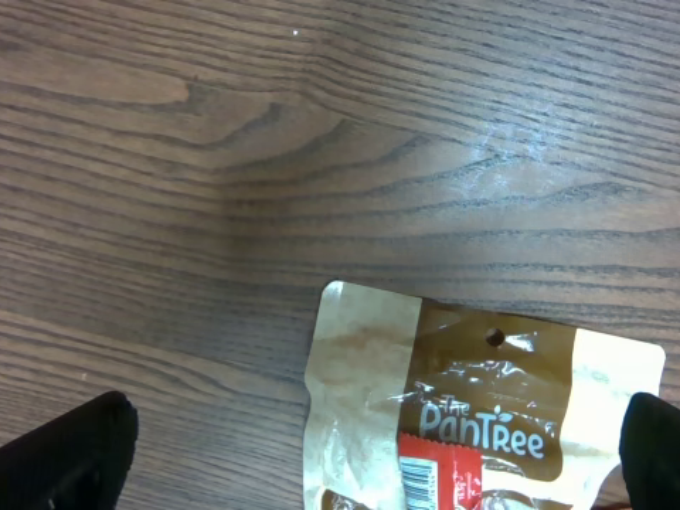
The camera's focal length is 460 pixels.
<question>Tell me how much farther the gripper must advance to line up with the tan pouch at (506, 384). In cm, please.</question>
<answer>Something like 8.0 centimetres.</answer>
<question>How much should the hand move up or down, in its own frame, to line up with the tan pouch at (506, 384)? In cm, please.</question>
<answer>It's 6.2 centimetres down in the gripper's frame.</answer>
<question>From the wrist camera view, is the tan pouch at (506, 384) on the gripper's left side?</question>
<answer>no</answer>
